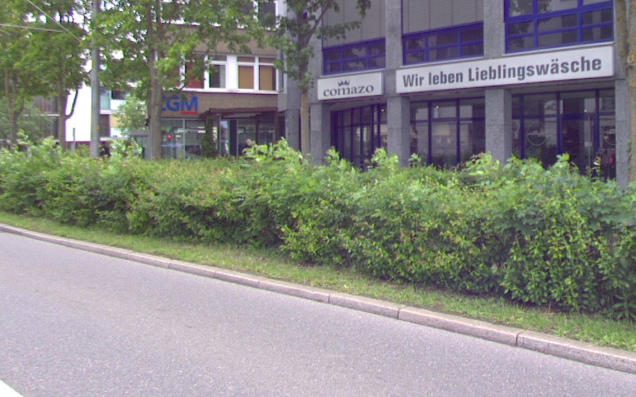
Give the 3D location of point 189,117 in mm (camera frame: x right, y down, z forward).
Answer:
(-6406, -4011, 32026)

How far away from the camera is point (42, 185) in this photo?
13.8 metres

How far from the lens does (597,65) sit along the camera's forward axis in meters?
14.1

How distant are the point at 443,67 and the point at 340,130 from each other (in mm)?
10923

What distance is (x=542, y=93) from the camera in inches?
718

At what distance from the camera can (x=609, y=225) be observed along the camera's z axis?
5.03 meters

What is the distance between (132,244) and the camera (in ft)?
33.6

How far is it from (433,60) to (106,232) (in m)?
10.9

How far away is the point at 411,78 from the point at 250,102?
15735mm

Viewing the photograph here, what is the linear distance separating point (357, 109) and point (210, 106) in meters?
9.88

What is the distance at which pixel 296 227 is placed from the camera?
8.04 metres

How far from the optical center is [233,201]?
28.8 ft

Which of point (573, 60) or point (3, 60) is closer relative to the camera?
point (573, 60)

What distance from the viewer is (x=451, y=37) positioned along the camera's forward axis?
1772cm

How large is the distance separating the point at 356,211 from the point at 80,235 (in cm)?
613

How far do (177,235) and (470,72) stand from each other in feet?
33.4

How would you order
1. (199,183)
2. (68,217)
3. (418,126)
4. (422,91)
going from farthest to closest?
(418,126)
(422,91)
(68,217)
(199,183)

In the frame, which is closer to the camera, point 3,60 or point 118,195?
point 118,195

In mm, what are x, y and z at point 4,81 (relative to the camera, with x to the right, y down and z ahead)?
(-15988, -5958, 33697)

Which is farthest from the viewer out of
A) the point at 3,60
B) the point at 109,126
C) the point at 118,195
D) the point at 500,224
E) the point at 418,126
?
the point at 109,126

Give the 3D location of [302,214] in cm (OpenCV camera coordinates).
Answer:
(-17, 18, 786)

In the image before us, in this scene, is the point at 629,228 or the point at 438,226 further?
the point at 438,226

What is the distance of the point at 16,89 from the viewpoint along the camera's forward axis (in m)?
33.0
